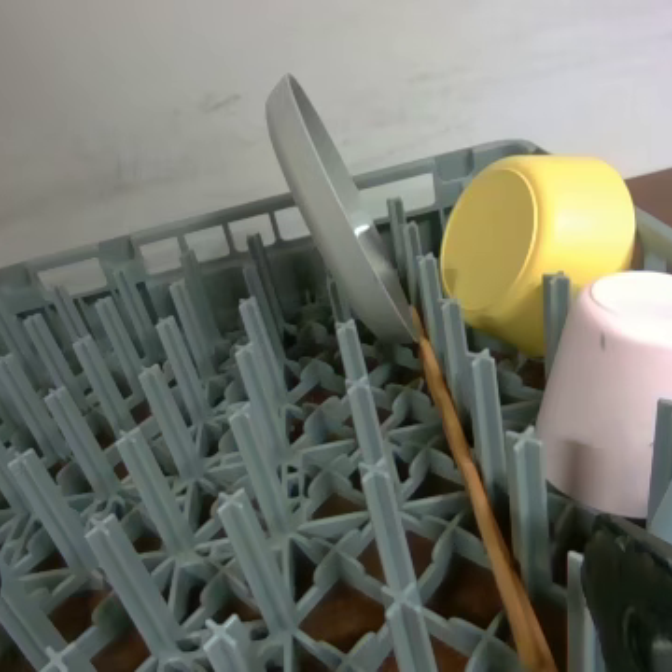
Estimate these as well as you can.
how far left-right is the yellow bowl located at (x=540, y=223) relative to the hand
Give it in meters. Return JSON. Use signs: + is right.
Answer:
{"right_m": 0.124}
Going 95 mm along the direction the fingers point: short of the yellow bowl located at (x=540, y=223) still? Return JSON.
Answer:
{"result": true}
